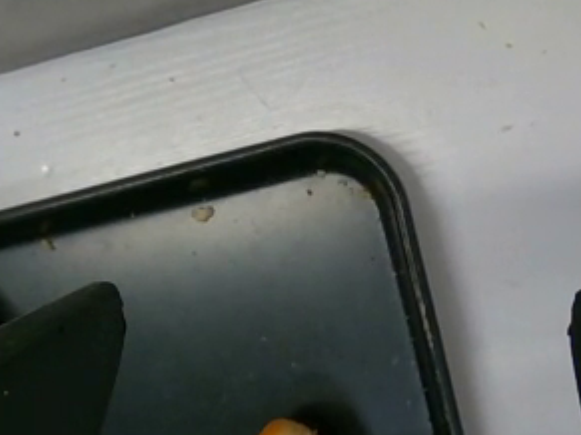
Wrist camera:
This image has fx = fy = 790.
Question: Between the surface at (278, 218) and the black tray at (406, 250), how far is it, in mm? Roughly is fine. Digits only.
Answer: 62

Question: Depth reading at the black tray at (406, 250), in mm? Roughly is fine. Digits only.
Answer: 310

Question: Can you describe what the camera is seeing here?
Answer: A dark tray with a raised rim and a rounded corner sits on a pale surface, with crumbs scattered on both. Part of a small orange object shows at the bottom edge, and dark gripper fingers are visible at the left and right.

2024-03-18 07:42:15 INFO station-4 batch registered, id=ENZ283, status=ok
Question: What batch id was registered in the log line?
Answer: ENZ283

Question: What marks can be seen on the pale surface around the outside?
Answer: Small dark specks and faint streaks

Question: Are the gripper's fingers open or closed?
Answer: The gripper's fingers are open, with a wide gap between them.

